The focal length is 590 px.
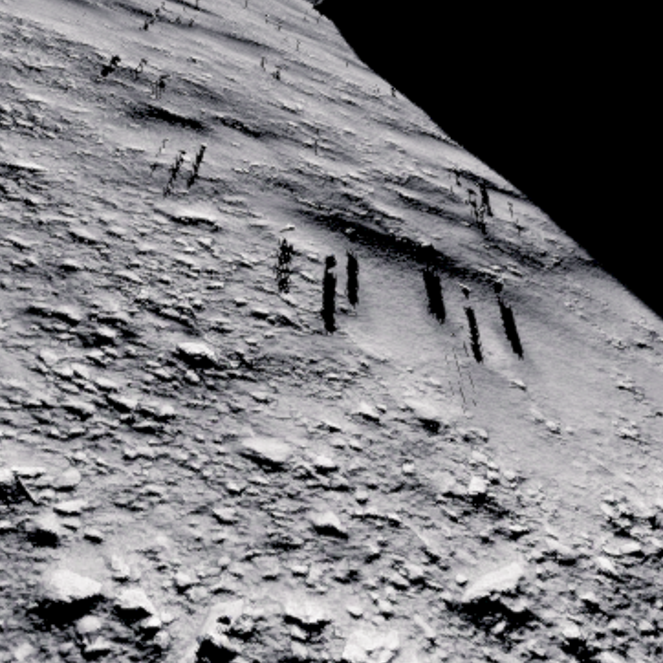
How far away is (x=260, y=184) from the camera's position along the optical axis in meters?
2.69

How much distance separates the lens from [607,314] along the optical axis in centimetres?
286

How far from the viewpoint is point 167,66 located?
149 inches

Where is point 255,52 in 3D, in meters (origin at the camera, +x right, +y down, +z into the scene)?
(-0.68, -2.56, 5.39)

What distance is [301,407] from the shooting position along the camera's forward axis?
1442mm

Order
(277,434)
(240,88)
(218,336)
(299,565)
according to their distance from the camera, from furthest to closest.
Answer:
(240,88) → (218,336) → (277,434) → (299,565)

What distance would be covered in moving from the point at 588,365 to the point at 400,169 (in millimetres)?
1977

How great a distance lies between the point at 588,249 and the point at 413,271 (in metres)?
1.88

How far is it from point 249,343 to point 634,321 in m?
2.21

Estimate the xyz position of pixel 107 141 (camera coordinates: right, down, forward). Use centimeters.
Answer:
(-92, -79, 248)

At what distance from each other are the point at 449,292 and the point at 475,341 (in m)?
0.38

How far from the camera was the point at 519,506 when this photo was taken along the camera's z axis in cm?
139

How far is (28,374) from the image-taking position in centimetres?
125

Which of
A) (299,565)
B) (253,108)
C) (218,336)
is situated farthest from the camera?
(253,108)

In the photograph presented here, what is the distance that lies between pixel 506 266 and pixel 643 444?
128 cm

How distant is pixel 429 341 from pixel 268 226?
2.71 ft

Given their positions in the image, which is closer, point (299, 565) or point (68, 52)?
point (299, 565)

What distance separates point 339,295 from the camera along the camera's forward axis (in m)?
2.03

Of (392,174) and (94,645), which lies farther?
(392,174)

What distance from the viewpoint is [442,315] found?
2.17 meters

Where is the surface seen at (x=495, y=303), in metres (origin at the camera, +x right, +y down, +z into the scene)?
(0.71, -0.12, 2.47)

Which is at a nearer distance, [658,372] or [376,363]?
[376,363]

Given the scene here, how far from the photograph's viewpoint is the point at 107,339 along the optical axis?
142 cm
